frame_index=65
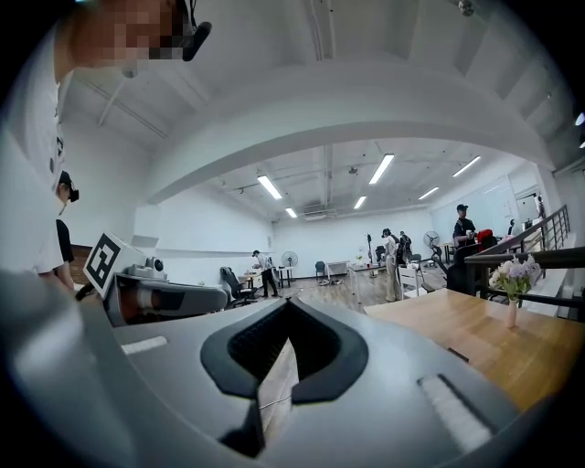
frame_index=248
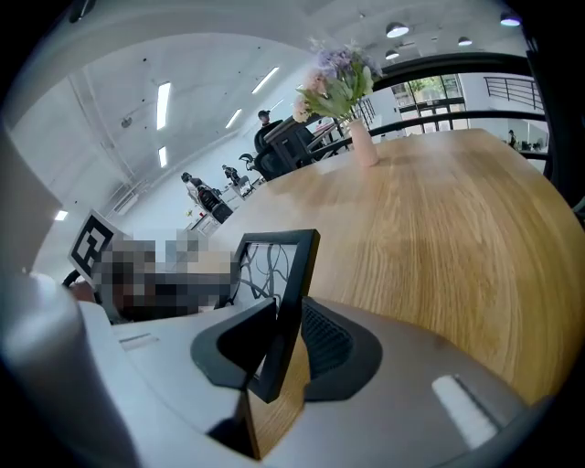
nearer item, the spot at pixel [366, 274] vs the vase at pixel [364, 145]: The spot at pixel [366, 274]
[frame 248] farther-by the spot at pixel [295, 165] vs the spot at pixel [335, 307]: 0.81 m
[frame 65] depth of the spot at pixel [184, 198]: 2.36 m
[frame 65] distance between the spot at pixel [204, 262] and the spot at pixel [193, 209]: 1.19 m
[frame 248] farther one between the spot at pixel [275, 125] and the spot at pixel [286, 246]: The spot at pixel [275, 125]
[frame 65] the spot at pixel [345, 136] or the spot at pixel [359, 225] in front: The spot at pixel [345, 136]
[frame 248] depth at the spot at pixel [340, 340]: 0.06 m
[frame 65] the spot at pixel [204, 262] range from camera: 2.76 m
